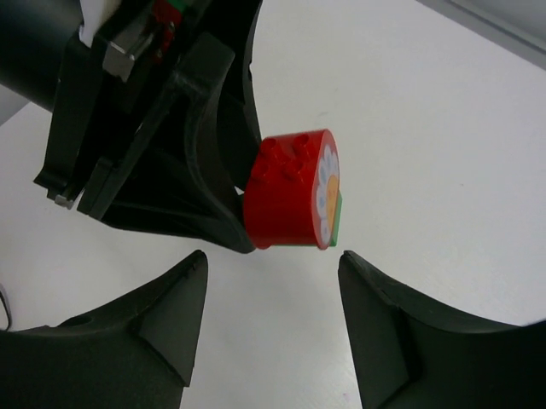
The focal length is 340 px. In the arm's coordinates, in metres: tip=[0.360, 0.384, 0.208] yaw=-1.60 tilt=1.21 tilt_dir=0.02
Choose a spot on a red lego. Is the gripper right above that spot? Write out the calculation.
Red lego: pixel (286, 192)
Where the gripper would land: (303, 302)
Gap right in the image ~ 0.008 m, after correcting for the viewing angle (in raw pixels, the point is left of the landing spot)
Gap up in the image ~ 0.026 m
Image right, in the arm's axes = (cos(yaw), sin(yaw)) = (cos(-1.60), sin(-1.60)) = (-0.029, -1.000)
Image up, in the arm's axes = (-sin(yaw), cos(yaw)) = (1.000, -0.029)
Move = gap right * image right + gap up * image up = 0.008 * (-0.029, -1.000) + 0.026 * (1.000, -0.029) = (0.026, -0.009) m
Target = tip + move = (0.360, 0.384) + (0.026, -0.009) = (0.386, 0.375) m
Distance to move = sqrt(0.026**2 + (-0.009)**2) = 0.028 m
Lined up (within 0.02 m)? 0.028 >= 0.02, so no
